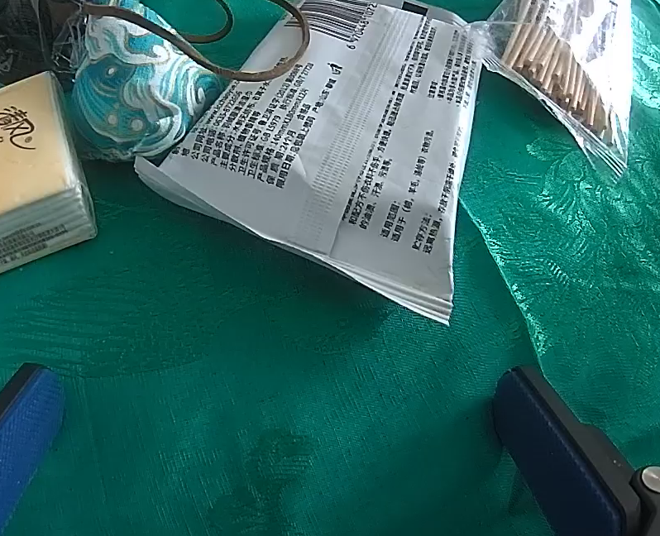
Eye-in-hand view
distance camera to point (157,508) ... 97 mm
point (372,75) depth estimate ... 144 mm
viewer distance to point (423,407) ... 115 mm
